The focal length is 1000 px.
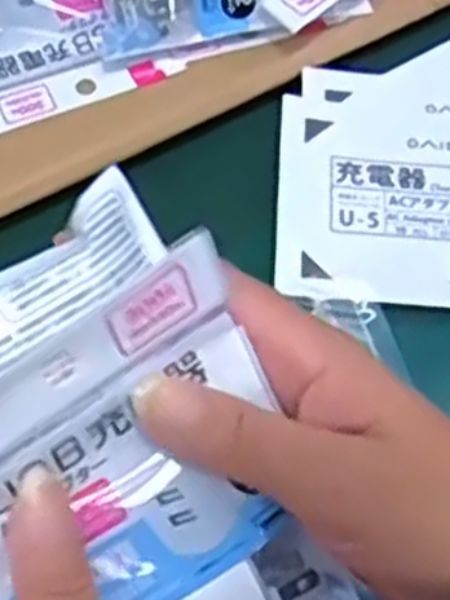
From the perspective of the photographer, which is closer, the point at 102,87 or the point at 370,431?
the point at 370,431

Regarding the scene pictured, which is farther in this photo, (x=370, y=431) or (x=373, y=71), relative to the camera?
(x=373, y=71)

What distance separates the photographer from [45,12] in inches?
18.76

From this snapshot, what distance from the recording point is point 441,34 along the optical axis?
498mm

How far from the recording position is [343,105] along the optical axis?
473mm

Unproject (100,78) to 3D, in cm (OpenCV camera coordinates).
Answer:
(-5.9, -10.4, 46.5)

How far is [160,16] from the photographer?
0.46m

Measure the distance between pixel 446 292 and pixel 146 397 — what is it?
208mm

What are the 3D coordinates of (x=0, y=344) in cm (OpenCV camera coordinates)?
(-5.6, 1.1, 24.8)

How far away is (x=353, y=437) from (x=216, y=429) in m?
0.04

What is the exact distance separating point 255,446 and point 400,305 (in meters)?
0.18

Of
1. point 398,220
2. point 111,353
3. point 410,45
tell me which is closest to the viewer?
point 111,353

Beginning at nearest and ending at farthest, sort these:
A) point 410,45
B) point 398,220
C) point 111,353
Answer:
1. point 111,353
2. point 398,220
3. point 410,45

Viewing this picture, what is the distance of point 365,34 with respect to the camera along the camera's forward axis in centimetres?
48.8

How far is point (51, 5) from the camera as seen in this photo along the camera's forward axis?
476mm

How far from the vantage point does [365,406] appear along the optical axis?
26.9 centimetres

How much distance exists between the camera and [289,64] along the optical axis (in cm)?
47.8

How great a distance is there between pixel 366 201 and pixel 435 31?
11.0 centimetres

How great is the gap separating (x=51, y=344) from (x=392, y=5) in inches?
12.53

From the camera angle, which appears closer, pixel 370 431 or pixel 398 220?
pixel 370 431

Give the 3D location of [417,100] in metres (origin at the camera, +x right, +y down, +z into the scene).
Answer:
(0.092, -0.096, 0.480)

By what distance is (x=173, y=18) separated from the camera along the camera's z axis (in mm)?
463

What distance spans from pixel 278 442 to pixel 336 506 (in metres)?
0.02
